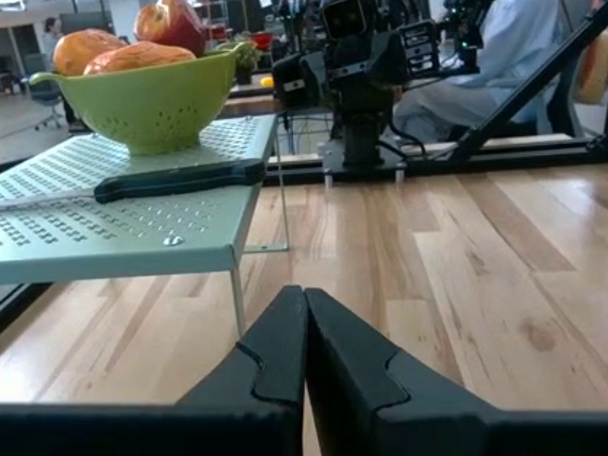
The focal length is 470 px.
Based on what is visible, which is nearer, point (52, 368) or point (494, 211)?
point (52, 368)

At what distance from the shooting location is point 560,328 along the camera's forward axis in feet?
1.237

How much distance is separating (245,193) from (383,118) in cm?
50.5

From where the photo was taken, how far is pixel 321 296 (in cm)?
10.0

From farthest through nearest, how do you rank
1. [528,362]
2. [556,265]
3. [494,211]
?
[494,211] → [556,265] → [528,362]

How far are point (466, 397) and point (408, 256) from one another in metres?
0.444

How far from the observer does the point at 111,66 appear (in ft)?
1.093

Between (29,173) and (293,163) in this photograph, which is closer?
(29,173)

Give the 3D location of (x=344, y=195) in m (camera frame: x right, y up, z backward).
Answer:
(0.056, 0.046, -0.680)

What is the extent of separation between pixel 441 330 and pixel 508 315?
59 mm

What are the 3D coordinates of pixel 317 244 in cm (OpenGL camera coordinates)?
(1.3, -1.9, -53.8)

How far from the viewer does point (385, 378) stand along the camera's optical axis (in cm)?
6.7

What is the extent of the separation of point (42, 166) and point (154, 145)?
9.9cm

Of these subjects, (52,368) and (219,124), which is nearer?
(52,368)

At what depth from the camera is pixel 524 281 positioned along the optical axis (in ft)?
1.446

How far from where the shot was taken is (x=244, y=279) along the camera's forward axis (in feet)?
1.558

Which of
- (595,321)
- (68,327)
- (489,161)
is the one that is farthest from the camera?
(489,161)

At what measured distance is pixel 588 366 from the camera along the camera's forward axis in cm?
33.8

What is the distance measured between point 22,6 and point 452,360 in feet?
15.753

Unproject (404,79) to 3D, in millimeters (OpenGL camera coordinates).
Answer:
(108, 163, -530)

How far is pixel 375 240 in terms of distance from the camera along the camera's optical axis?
0.541m

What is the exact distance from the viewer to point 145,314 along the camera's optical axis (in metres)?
0.428

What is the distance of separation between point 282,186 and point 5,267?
1.742 ft
